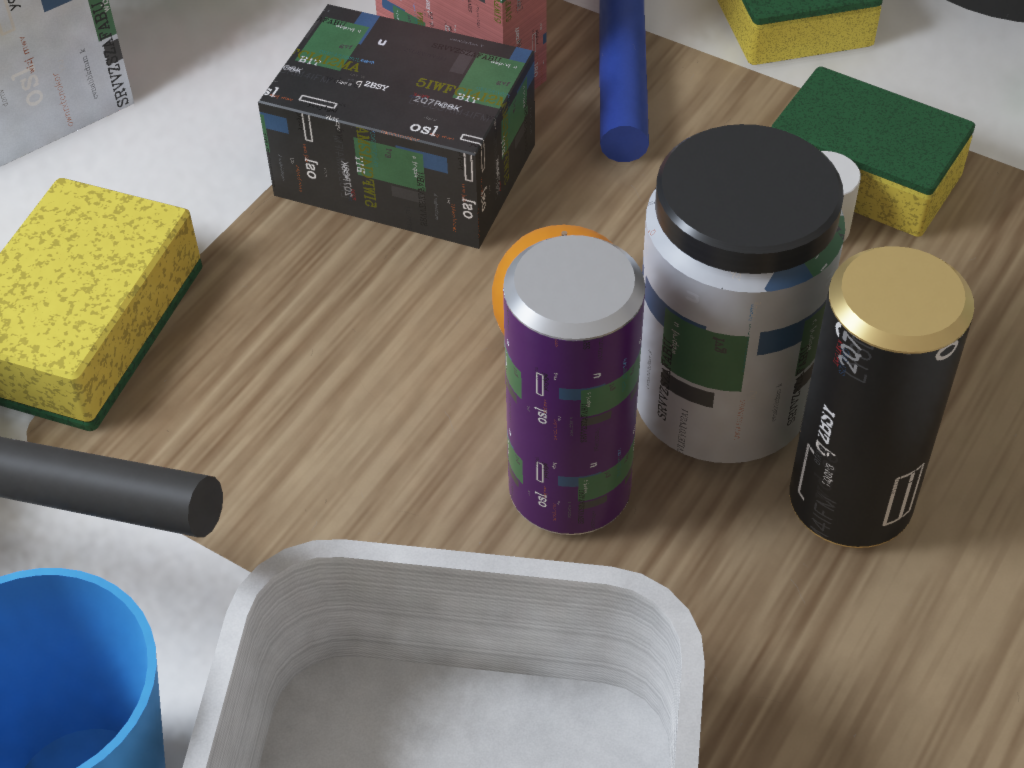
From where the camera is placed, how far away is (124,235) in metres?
0.76

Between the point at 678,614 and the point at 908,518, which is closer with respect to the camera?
the point at 678,614

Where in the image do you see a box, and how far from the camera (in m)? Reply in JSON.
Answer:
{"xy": [400, 124], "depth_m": 0.767}

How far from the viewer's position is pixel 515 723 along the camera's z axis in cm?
63.3

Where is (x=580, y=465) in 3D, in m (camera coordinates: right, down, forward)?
(0.027, 0.033, 0.651)

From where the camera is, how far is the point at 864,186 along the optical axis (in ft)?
2.61

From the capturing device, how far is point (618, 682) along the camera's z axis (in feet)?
2.10

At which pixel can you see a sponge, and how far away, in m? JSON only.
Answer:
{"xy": [88, 297], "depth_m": 0.731}

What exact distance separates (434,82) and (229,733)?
34.9 cm

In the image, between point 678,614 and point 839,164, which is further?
point 839,164

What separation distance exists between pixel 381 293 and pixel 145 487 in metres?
0.24

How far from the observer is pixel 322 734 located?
632mm

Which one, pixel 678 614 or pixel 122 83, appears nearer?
pixel 678 614

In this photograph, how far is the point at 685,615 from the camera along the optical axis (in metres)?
0.58

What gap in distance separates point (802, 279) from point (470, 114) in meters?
0.21

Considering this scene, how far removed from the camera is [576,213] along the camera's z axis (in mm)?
817

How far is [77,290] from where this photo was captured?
73.4 centimetres

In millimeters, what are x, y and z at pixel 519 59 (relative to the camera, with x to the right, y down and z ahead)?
(4, -159, 796)

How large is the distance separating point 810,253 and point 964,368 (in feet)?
0.54
